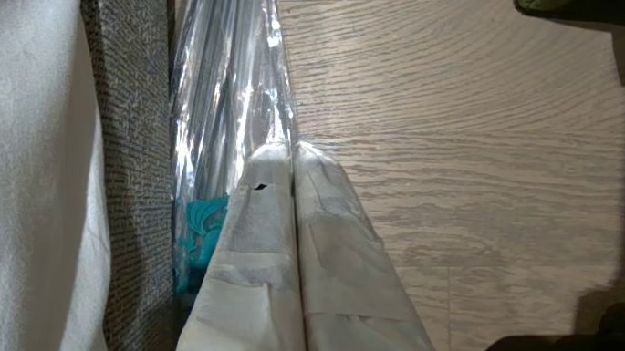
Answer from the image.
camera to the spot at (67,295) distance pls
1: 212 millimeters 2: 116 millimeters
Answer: 1
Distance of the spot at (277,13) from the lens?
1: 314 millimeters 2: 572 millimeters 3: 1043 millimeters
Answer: 2
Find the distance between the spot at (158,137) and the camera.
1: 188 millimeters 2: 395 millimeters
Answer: 2
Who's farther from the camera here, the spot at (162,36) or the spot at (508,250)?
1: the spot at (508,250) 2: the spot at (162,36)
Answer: 1
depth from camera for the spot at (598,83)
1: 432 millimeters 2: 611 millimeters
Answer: 2
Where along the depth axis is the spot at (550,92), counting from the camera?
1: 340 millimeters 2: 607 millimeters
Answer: 2
